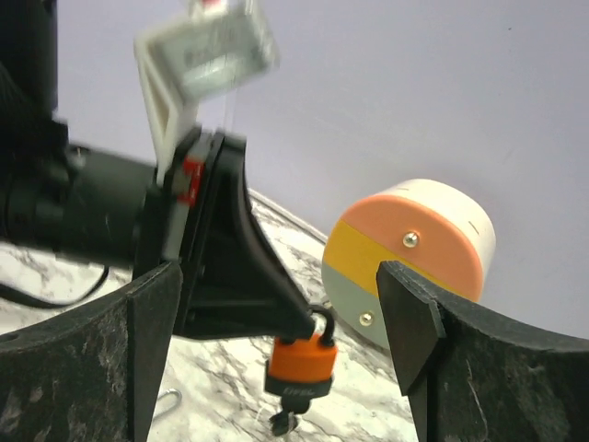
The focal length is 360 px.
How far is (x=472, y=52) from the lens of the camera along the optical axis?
0.591 meters

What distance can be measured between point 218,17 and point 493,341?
5.01 inches

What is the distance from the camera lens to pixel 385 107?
69.7cm

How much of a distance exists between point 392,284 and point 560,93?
0.594 metres

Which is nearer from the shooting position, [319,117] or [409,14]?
[409,14]

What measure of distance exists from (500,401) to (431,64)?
675 mm

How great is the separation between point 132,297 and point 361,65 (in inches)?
27.70

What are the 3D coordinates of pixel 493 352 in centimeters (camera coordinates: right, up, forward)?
(3.6, -2.4, 6.5)

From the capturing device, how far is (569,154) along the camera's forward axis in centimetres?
55.4

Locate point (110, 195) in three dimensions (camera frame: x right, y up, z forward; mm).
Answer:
(-84, 12, 164)

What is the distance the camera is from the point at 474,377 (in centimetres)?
7.2

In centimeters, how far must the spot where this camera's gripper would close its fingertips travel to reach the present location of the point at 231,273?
4.8

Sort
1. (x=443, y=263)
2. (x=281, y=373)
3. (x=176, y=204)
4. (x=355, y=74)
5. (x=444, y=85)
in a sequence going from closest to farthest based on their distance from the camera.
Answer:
(x=176, y=204) < (x=281, y=373) < (x=443, y=263) < (x=444, y=85) < (x=355, y=74)

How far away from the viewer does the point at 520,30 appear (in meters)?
0.548

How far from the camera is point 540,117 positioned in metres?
0.562

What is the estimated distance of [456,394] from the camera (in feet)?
0.264

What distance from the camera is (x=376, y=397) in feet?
1.676

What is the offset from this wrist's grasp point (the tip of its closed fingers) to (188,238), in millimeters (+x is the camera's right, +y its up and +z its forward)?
(-41, 11, 11)

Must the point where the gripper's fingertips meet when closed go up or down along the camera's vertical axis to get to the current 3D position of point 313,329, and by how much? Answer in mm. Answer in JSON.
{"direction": "down", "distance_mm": 46}

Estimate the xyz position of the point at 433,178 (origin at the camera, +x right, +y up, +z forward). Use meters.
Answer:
(0.259, 0.084, 0.680)

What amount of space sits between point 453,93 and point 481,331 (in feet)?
2.121

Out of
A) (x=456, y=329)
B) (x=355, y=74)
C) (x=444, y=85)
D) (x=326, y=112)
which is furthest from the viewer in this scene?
(x=326, y=112)

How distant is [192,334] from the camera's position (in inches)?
7.53

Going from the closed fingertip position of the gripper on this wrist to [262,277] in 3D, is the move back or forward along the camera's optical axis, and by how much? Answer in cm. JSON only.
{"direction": "forward", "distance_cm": 4.4}

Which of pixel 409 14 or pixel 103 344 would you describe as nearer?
pixel 103 344

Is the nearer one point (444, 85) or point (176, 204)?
point (176, 204)

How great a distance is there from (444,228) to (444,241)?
17mm
